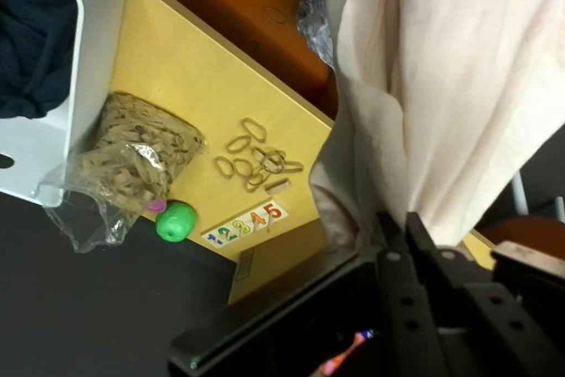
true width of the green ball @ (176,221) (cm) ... 8.5
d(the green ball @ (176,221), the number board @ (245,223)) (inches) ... 5.7
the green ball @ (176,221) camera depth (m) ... 0.807
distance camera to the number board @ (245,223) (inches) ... 34.8
